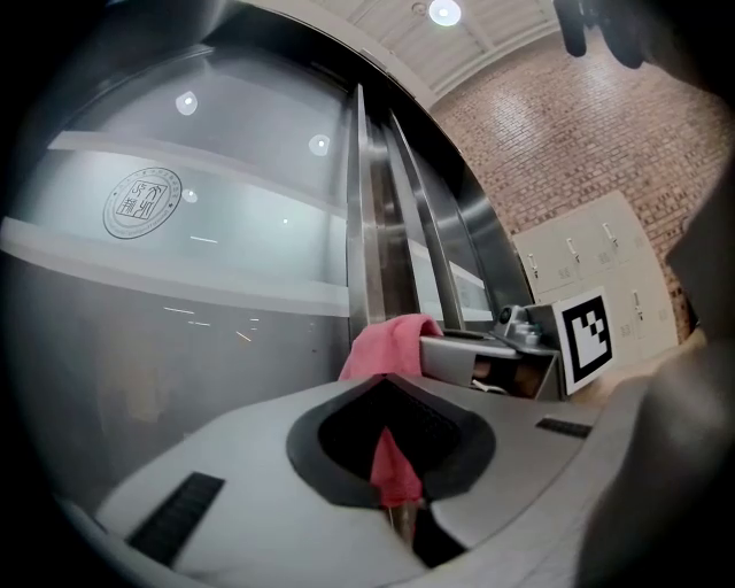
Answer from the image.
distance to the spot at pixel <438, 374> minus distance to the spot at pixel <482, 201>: -89.7 cm
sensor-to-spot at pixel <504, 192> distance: 136.9 cm
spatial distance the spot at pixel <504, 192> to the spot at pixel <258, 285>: 213.7 cm
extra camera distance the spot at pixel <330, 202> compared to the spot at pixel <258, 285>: 11.5 cm
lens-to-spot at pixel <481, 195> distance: 103.1 cm
